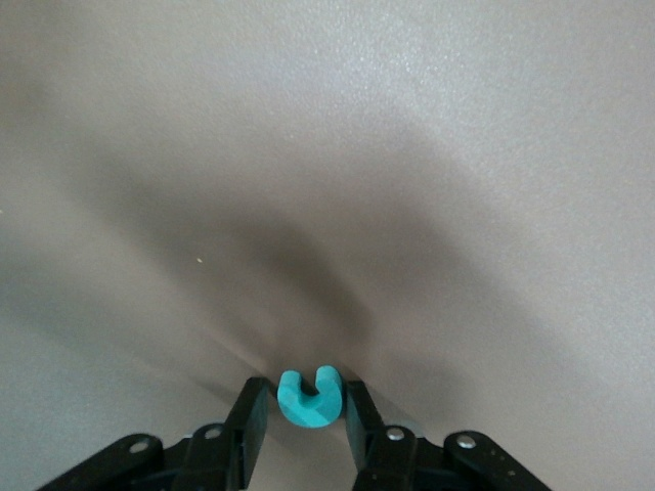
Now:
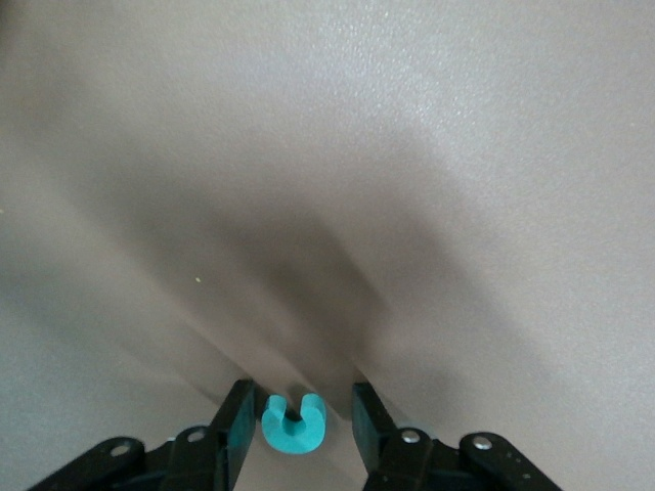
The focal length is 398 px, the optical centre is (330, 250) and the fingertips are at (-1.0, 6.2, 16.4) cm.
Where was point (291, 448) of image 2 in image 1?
[308, 422]
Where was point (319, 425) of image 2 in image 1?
[336, 396]
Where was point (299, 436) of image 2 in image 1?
[316, 408]
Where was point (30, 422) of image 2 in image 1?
[54, 419]
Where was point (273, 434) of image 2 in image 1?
[290, 408]
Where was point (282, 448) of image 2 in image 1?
[300, 422]
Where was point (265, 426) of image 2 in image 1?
[282, 401]
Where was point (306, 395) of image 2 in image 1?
[320, 367]
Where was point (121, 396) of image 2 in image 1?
[137, 389]
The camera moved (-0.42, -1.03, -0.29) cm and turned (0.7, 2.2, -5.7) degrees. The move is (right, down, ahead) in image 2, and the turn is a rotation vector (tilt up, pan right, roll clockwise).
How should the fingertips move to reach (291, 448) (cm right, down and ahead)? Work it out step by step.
Match in image 1: (308, 422)
Lens distortion: small
With the camera's turn undone = (308, 422) rotated by (-0.7, -2.2, 5.7) degrees = (275, 425)
Disparity in y = 425 - 448 = -23 px
Pixels from centre = 425 - 250 = 175 px
Depth = (focal length * move down - pixels from centre * move ahead) / disparity = (398 * (-1.03) - 175 * (-0.29)) / (-23) = (-409.94 - (-50.75)) / (-23) = -359.19 / (-23) = 15.6 cm
Right of the camera: about -1.6 cm
Down from the camera: about 7.9 cm
Offset = (right, down, depth) - fingertips = (-1.6, 7.9, 15.6) - (-1.0, 6.2, 16.4) = (-0.6, 1.7, -0.8) cm
Between the fingers? maybe
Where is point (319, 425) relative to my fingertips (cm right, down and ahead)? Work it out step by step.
Match in image 1: (336, 396)
Lens distortion: small
With the camera's turn undone = (336, 396) rotated by (-0.7, -2.2, 5.7) degrees = (306, 401)
Disparity in y = 401 - 425 = -24 px
Pixels from centre = 401 - 250 = 151 px
Depth = (focal length * move down - pixels from centre * move ahead) / disparity = (398 * (-1.03) - 151 * (-0.29)) / (-24) = (-409.94 - (-43.79)) / (-24) = -366.15 / (-24) = 15.3 cm
Right of the camera = (x - centre x) * depth / focal length = (319 - 330) * 15.3 / 398 = -0.4 cm
Down from the camera = (y - centre y) * depth / focal length = (425 - 250) * 15.3 / 398 = 6.7 cm
Offset = (right, down, depth) - fingertips = (-0.4, 6.7, 15.3) - (-1.0, 6.2, 16.4) = (0.6, 0.5, -1.1) cm
Between the fingers? yes
